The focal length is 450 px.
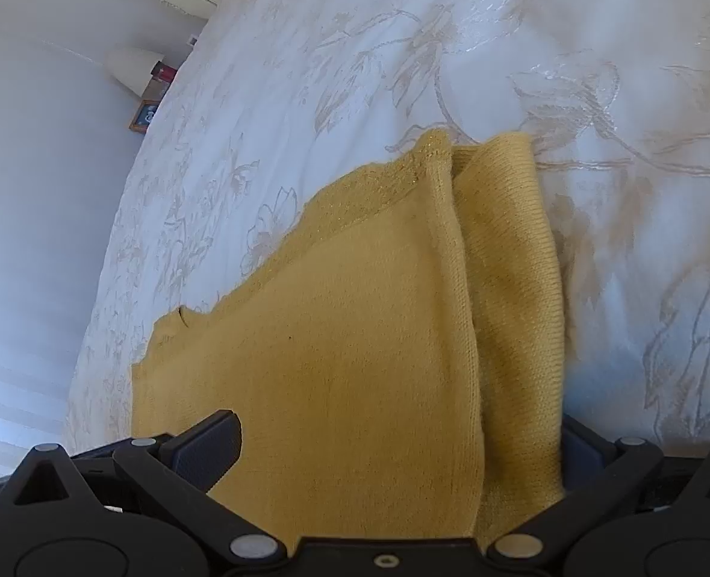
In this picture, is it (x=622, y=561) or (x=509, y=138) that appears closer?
(x=622, y=561)

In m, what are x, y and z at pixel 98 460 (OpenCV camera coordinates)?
(-0.057, 0.036, 0.081)

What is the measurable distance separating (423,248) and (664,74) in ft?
0.320

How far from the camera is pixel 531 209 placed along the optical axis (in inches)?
4.64

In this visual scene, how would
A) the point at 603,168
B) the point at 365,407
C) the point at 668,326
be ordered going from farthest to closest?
1. the point at 365,407
2. the point at 603,168
3. the point at 668,326

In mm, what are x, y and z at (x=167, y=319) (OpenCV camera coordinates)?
(-169, 26, 378)

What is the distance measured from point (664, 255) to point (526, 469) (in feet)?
0.206

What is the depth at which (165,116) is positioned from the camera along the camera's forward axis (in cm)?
91.6

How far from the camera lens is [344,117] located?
23.7cm

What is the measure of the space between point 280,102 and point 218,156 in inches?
5.61

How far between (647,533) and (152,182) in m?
0.883

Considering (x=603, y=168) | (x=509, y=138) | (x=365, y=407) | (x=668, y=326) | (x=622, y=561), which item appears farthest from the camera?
(x=365, y=407)

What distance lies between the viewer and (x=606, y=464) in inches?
3.14

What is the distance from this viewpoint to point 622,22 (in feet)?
0.358

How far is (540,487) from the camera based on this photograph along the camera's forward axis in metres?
0.096

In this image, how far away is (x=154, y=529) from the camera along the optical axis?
2.19 inches

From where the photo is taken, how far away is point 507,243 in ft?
0.396

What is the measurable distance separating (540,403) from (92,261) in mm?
1720

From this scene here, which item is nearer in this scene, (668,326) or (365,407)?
(668,326)

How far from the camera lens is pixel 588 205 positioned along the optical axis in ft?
0.354

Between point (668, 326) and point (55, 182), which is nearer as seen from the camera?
point (668, 326)

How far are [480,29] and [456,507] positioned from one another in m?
0.187

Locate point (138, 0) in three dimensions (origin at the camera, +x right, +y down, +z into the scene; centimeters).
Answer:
(-88.1, -114.8, 136.0)
